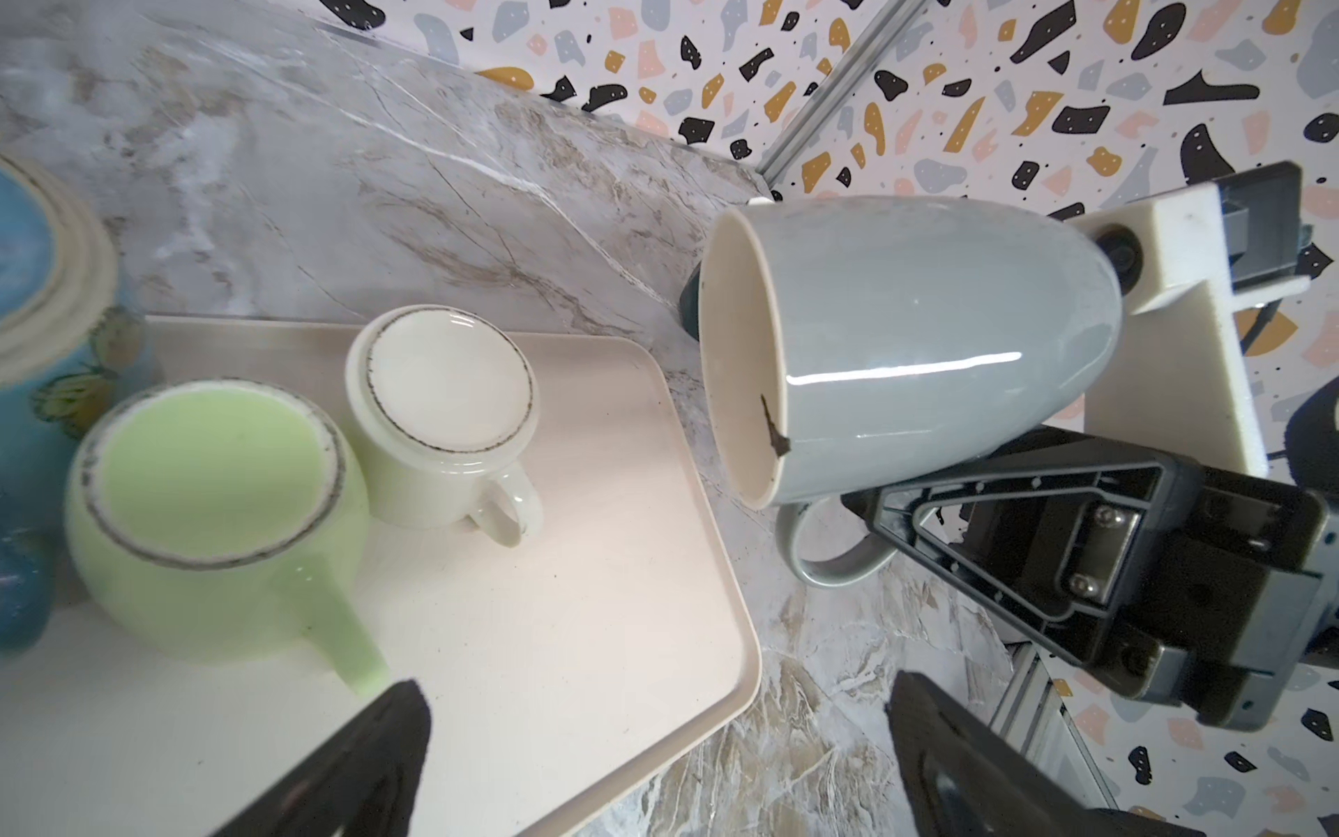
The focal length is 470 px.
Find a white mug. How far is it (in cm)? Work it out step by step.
Position in the image: (439, 379)
Endpoints: (439, 305), (446, 525)
Span in pixels = √((446 − 439)² + (525 − 305)²) = 220 px
Real span ≈ 10.2 cm
Depth = focal length × real span / span in pixels = 470 × 10.2 / 220 = 21.8 cm
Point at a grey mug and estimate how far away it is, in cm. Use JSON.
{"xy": [904, 326], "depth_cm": 10.7}
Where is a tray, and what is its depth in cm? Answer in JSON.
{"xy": [574, 646], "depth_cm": 27.3}
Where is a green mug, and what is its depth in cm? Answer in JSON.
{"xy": [216, 495], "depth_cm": 13.1}
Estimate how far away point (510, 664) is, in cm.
25.1
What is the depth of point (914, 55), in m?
0.595
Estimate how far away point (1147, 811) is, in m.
0.538
